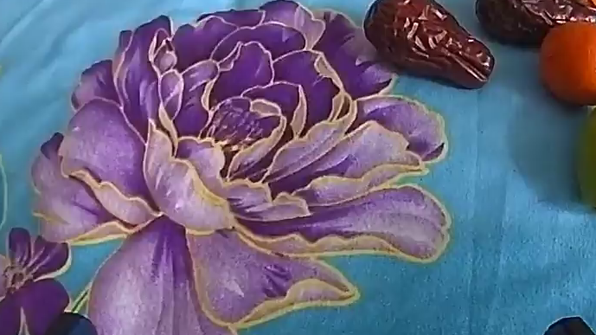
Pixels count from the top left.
Question: Cutting a strip off one side of this photo to lose the wrinkled dark date seen at (520, 6) but keep the wrinkled brown date seen at (414, 29), which side should I cut, left or right?
Answer: right

Question: If a tracker's offset is estimated x minus true x (rightward positive), and it put the estimate on the wrinkled dark date seen at (520, 6) when the truth was the wrinkled brown date seen at (414, 29), is the offset positive or negative?
Answer: positive

